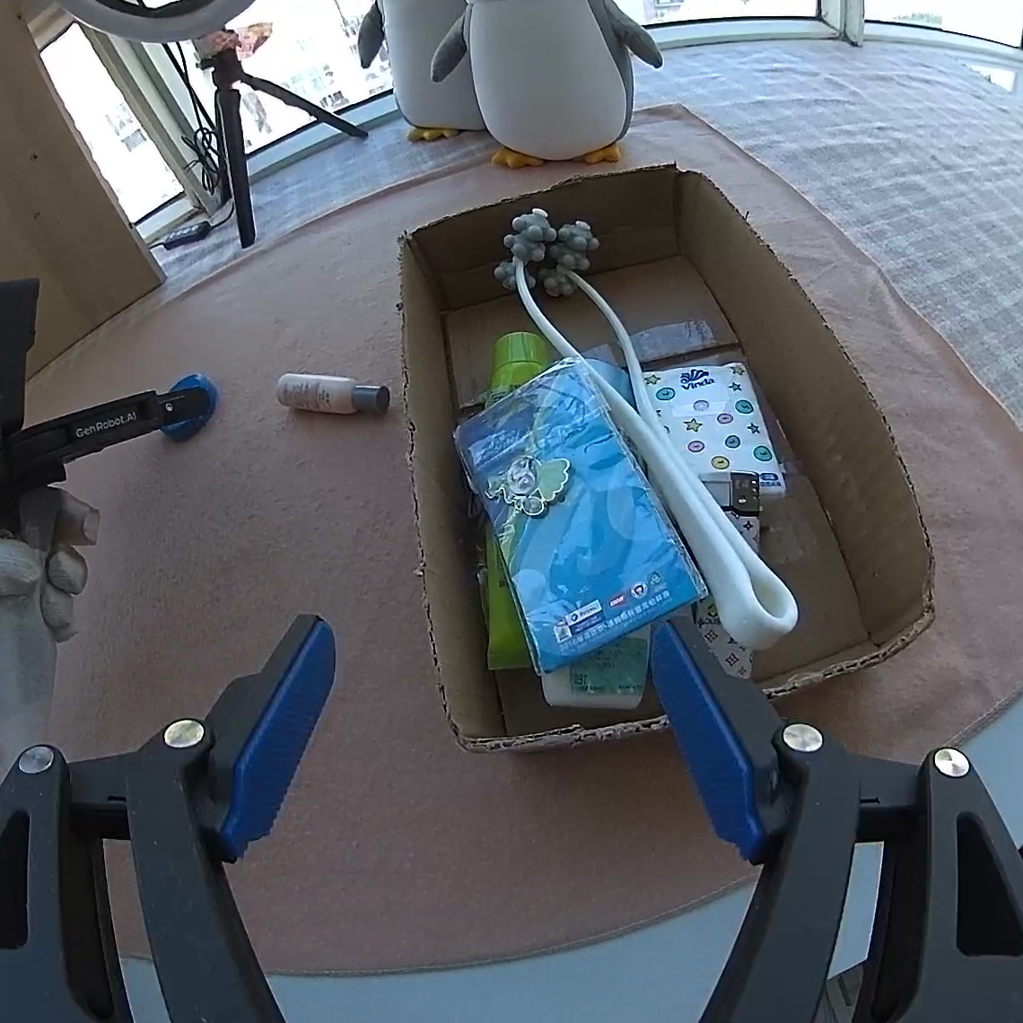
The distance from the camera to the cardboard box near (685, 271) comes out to 29.8 centimetres.
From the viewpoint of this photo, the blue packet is 17.8 centimetres away.
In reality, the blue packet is 5.7 centimetres wide.
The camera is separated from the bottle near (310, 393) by 30.5 centimetres.
